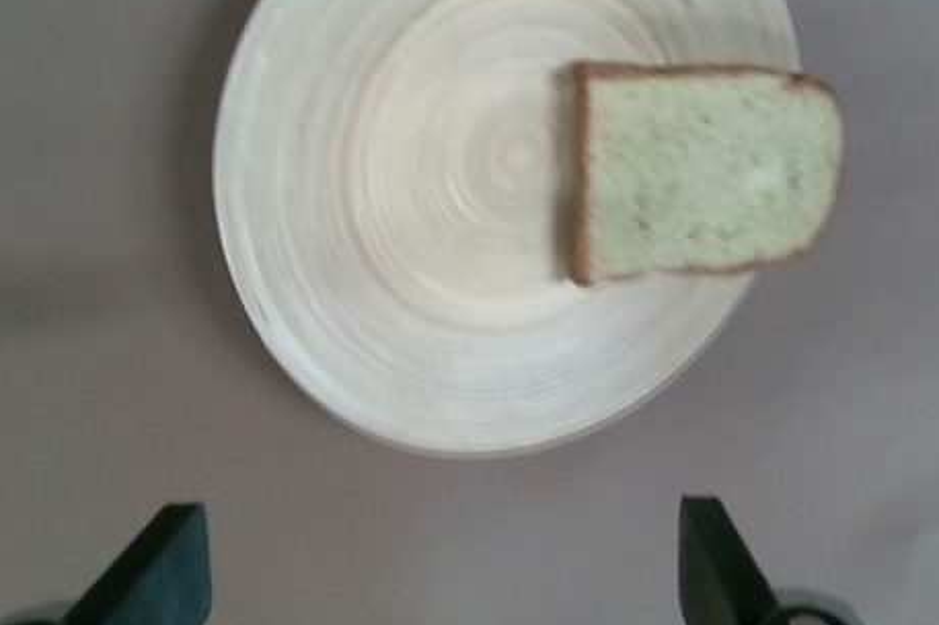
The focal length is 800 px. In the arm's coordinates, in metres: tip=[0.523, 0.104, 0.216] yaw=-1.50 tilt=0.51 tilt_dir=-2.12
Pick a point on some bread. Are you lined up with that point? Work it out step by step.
Bread: at (707, 165)
Where the gripper would land: (272, 205)
Gap right in the image: about 0.216 m
Gap up in the image: about -0.011 m (measured parallel to the ground, though from here the point appears above the landing spot)
Image right, in the arm's axes = (cos(yaw), sin(yaw)) = (cos(-1.50), sin(-1.50)) = (0.071, -0.997)
Image up, in the arm's axes = (-sin(yaw), cos(yaw)) = (0.997, 0.071)
Move = gap right * image right + gap up * image up = 0.216 * (0.071, -0.997) + (-0.011) * (0.997, 0.071) = (0.004, -0.216) m
New position = tip + move = (0.523, 0.104) + (0.004, -0.216) = (0.527, -0.112) m
Distance to move = sqrt(0.004^2 + (-0.216)^2) = 0.216 m
Lined up (within 0.02 m)? 0.216 >= 0.02, so no
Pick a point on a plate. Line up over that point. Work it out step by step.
Plate: at (393, 184)
Where the gripper would land: (272, 205)
Gap right in the image: about 0.059 m
Gap up in the image: about -0.006 m (measured parallel to the ground, though from here the point appears above the landing spot)
Image right, in the arm's axes = (cos(yaw), sin(yaw)) = (cos(-1.50), sin(-1.50)) = (0.071, -0.997)
Image up, in the arm's axes = (-sin(yaw), cos(yaw)) = (0.997, 0.071)
Move = gap right * image right + gap up * image up = 0.059 * (0.071, -0.997) + (-0.006) * (0.997, 0.071) = (-0.002, -0.059) m
New position = tip + move = (0.523, 0.104) + (-0.002, -0.059) = (0.521, 0.045) m
Distance to move = sqrt((-0.002)^2 + (-0.059)^2) = 0.059 m
Lined up before the move (within 0.02 m)? 0.059 >= 0.02, so no
